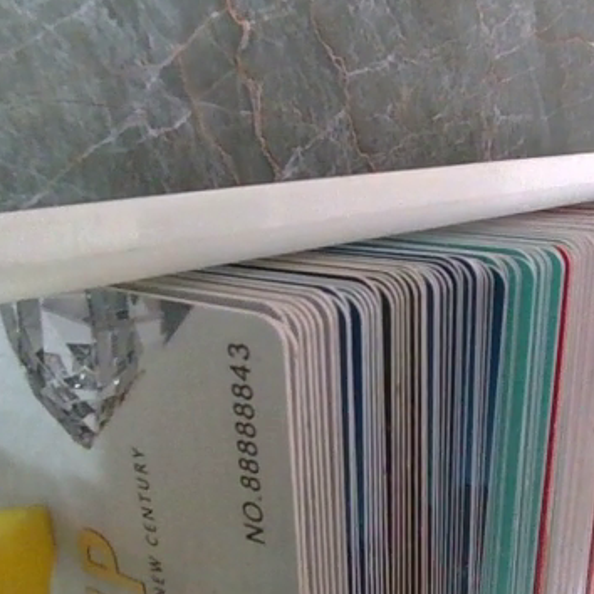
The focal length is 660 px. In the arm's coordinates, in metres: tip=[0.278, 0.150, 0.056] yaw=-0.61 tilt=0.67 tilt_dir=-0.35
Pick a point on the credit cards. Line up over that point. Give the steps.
Credit cards: at (474, 401)
Where the gripper would land: (348, 539)
Gap right in the picture: about 0.014 m
Gap up in the picture: about 0.022 m
Picture right, in the arm's axes = (cos(yaw), sin(yaw)) = (cos(-0.61), sin(-0.61)) = (0.820, -0.573)
Picture up, in the arm's axes = (-sin(yaw), cos(yaw)) = (0.573, 0.820)
Move = gap right * picture right + gap up * picture up = 0.014 * (0.820, -0.573) + 0.022 * (0.573, 0.820) = (0.024, 0.010) m
Target = tip + move = (0.278, 0.150) + (0.024, 0.010) = (0.302, 0.160) m
Length of the move = sqrt(0.024^2 + 0.010^2) = 0.026 m
Lined up before the move (within 0.02 m)? 0.026 >= 0.02, so no
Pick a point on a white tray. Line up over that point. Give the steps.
White tray: at (307, 217)
Where the gripper would land: (348, 539)
Gap right in the picture: about -0.005 m
Gap up in the picture: about 0.048 m
Picture right, in the arm's axes = (cos(yaw), sin(yaw)) = (cos(-0.61), sin(-0.61)) = (0.820, -0.573)
Picture up, in the arm's axes = (-sin(yaw), cos(yaw)) = (0.573, 0.820)
Move = gap right * picture right + gap up * picture up = -0.005 * (0.820, -0.573) + 0.048 * (0.573, 0.820) = (0.023, 0.042) m
Target = tip + move = (0.278, 0.150) + (0.023, 0.042) = (0.301, 0.192) m
Length of the move = sqrt(0.023^2 + 0.042^2) = 0.048 m
Lined up before the move (within 0.02 m)? 0.048 >= 0.02, so no
